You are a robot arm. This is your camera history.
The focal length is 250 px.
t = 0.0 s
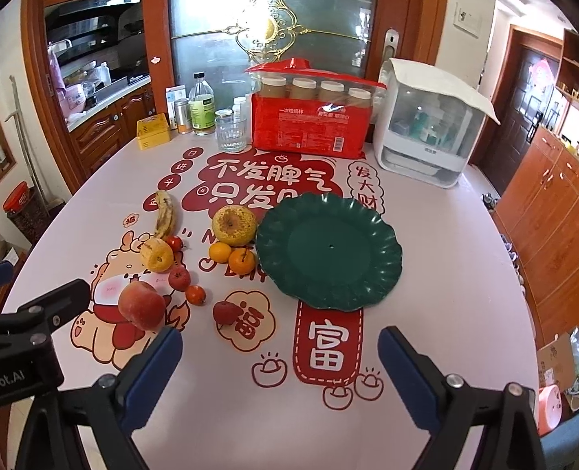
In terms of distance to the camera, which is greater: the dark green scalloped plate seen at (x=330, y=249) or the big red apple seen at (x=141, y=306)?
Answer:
The dark green scalloped plate
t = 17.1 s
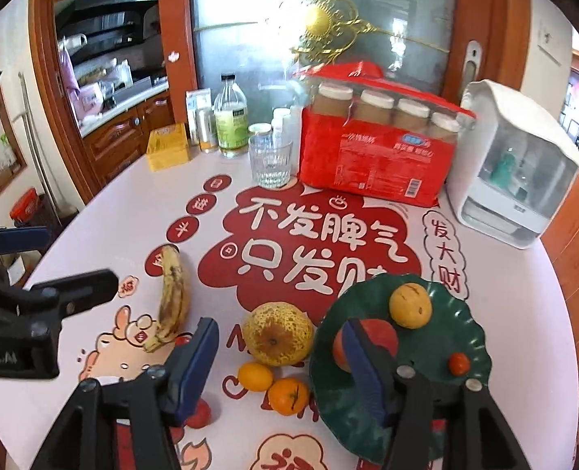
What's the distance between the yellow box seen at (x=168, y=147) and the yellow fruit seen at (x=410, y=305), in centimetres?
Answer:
56.7 centimetres
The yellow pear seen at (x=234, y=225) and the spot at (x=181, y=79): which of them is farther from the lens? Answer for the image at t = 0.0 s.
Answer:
The spot at (x=181, y=79)
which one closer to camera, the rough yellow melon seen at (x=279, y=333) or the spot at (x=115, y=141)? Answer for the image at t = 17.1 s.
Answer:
The rough yellow melon seen at (x=279, y=333)
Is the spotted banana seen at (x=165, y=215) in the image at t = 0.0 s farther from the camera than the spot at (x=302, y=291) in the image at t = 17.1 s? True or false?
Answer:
True
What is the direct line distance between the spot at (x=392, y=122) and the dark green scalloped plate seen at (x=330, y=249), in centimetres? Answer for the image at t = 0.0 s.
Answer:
35.6 centimetres
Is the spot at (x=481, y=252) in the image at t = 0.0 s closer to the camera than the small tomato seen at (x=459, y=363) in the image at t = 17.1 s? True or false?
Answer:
False
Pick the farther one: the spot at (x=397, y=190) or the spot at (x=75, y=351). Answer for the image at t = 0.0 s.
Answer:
The spot at (x=397, y=190)
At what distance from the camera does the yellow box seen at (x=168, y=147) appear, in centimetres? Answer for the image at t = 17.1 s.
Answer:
50.7 centimetres
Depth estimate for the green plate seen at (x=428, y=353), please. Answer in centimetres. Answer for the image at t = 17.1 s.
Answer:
24.2 centimetres
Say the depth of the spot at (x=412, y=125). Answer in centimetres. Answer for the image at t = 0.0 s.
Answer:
50.2 centimetres
